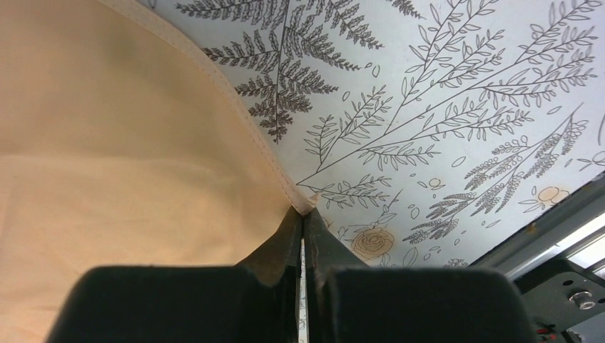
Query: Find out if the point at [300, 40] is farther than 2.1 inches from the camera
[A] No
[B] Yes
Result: B
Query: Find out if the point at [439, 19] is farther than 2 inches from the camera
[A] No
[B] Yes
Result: B
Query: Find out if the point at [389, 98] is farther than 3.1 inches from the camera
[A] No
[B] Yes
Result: B
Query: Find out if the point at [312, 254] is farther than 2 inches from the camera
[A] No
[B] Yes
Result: B
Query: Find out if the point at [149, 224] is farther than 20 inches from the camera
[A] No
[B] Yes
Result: A
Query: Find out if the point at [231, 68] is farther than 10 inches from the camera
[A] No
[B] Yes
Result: A
